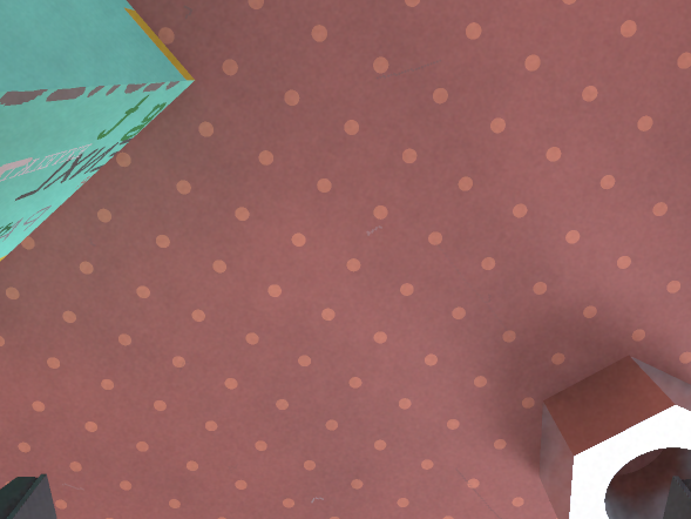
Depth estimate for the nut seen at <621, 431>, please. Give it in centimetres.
9.2 cm
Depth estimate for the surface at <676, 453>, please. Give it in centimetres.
10.9 cm
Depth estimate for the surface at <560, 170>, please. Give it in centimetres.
9.5 cm
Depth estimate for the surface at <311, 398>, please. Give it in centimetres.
11.1 cm
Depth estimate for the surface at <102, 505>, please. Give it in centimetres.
12.0 cm
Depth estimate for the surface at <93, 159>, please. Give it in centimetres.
8.5 cm
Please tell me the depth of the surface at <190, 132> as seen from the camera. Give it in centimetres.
9.4 cm
